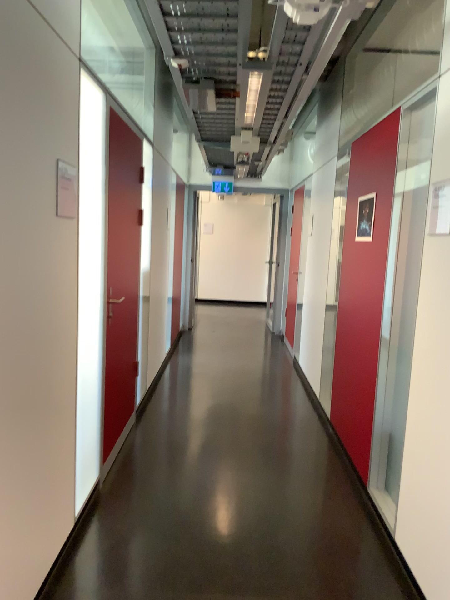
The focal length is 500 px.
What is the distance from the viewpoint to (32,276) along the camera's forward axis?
66.7 inches

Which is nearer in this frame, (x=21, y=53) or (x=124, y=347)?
(x=21, y=53)

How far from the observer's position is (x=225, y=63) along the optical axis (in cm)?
246

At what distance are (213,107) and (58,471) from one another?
2382 mm

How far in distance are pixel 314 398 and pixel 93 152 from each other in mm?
3078

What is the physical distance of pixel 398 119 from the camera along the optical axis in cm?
276

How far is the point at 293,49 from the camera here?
223 cm

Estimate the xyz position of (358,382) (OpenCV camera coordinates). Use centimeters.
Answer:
(83, 52, 310)

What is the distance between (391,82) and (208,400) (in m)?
3.04

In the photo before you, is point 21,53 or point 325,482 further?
point 325,482

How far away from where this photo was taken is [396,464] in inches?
98.6

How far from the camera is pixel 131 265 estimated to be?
3.34 meters

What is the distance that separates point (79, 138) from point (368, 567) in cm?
229

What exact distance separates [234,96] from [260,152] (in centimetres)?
170

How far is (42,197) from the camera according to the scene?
1741mm

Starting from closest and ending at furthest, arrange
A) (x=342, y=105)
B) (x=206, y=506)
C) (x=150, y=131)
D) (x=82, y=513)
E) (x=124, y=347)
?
1. (x=82, y=513)
2. (x=206, y=506)
3. (x=124, y=347)
4. (x=342, y=105)
5. (x=150, y=131)

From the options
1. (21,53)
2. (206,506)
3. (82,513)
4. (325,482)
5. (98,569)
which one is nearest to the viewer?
(21,53)

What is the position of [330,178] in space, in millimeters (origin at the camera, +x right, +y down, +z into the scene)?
(941, -1081, 4480)

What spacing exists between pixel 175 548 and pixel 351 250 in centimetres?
216

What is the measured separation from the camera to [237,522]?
8.34 feet

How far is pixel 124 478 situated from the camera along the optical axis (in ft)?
9.77

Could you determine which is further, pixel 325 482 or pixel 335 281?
pixel 335 281

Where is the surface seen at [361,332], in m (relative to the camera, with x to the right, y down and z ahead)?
(0.84, 0.22, 3.11)
